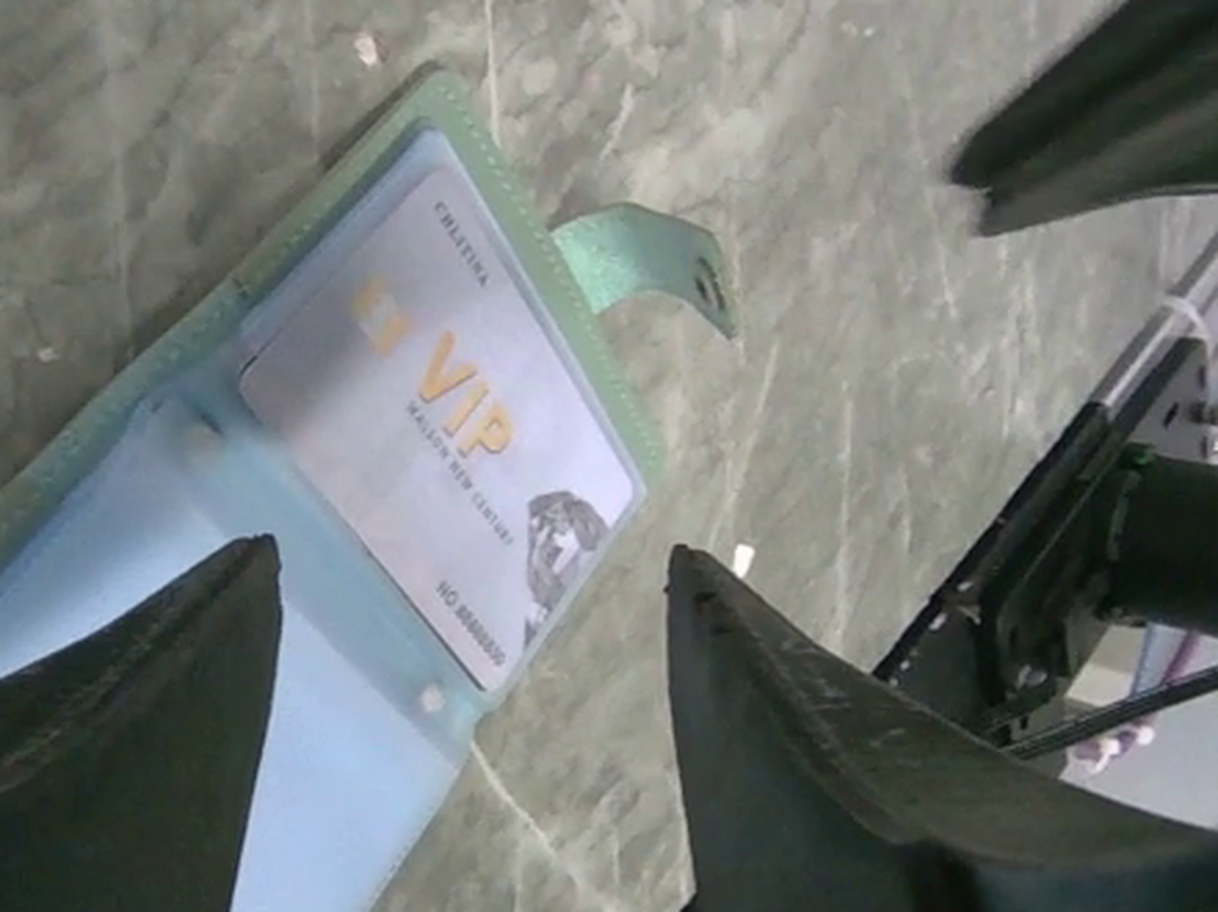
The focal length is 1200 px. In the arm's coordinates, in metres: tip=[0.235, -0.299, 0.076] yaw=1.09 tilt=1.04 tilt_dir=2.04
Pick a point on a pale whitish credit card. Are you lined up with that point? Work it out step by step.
Pale whitish credit card: pixel (412, 385)
Spot straight below the gripper: (242, 509)
Gap right in the image ≈ 0.032 m
Gap up in the image ≈ 0.018 m
Image right, in the arm's axes = (cos(yaw), sin(yaw)) = (cos(1.09), sin(1.09)) = (0.462, 0.887)
Image up, in the arm's axes = (-sin(yaw), cos(yaw)) = (-0.887, 0.462)
Move = gap right × image right + gap up × image up = 0.032 × (0.462, 0.887) + 0.018 × (-0.887, 0.462) = (-0.001, 0.037) m
New position = tip + move = (0.235, -0.299) + (-0.001, 0.037) = (0.234, -0.262) m
Length of the move = √((-0.001)² + 0.037²) = 0.037 m
Lined up (within 0.02 m)? 0.037 ≥ 0.02, so no
